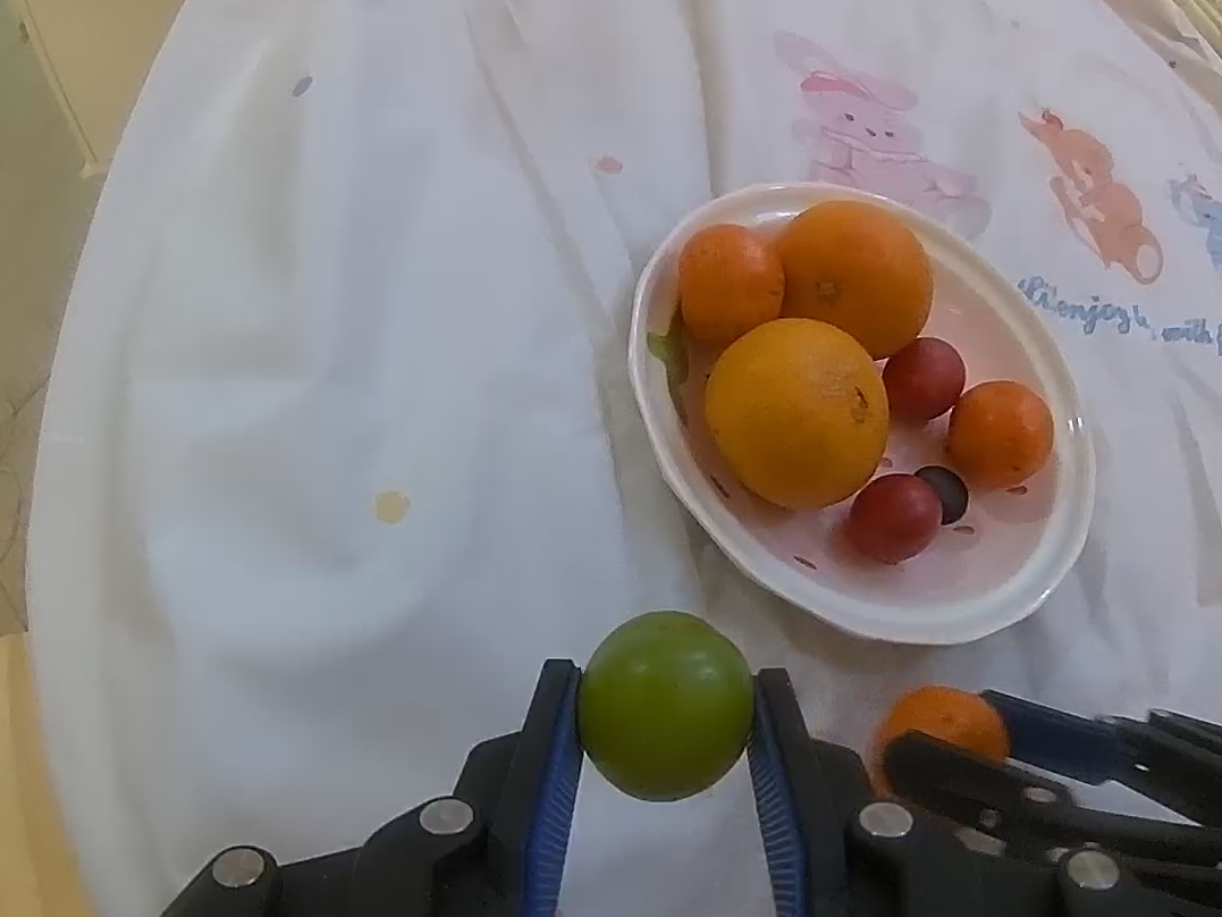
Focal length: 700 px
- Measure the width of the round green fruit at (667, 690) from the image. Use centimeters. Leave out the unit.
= 3.0
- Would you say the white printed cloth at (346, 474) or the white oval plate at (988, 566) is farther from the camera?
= white oval plate
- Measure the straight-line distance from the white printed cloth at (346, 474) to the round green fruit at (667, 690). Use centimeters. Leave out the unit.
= 13.0
